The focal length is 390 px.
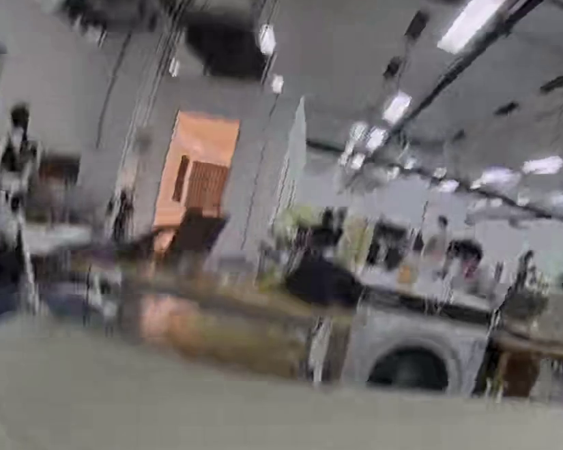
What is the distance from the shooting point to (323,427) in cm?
79.5

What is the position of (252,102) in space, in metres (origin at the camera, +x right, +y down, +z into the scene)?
(-0.512, -2.018, 6.295)

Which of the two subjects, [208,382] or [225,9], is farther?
[225,9]

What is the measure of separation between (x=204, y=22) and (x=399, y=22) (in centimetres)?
382.4

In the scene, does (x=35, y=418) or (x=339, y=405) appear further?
(x=339, y=405)

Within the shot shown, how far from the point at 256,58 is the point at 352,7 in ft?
8.082

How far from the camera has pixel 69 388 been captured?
0.715 meters

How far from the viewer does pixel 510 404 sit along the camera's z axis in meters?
1.082

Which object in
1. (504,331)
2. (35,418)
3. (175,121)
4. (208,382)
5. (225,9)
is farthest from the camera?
(175,121)

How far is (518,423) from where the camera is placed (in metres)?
0.927

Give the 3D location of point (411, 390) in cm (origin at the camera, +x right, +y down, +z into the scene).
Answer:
(52.5, 67.4, 142.3)

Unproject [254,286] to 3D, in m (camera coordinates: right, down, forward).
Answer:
(-0.099, 0.218, 1.401)

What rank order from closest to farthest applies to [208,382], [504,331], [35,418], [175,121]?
[35,418] → [208,382] → [504,331] → [175,121]

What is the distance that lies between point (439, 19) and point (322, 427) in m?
7.321

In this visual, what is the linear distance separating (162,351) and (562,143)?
8.050 metres

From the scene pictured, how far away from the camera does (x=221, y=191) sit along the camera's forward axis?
20.872 ft

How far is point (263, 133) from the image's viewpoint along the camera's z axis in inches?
249.29

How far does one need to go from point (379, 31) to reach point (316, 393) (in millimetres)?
7686

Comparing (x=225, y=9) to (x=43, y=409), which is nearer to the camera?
(x=43, y=409)

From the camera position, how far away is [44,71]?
14.460 feet

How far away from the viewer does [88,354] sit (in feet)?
3.023

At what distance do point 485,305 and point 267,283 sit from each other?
0.890 metres

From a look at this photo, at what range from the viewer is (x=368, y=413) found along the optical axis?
909 millimetres
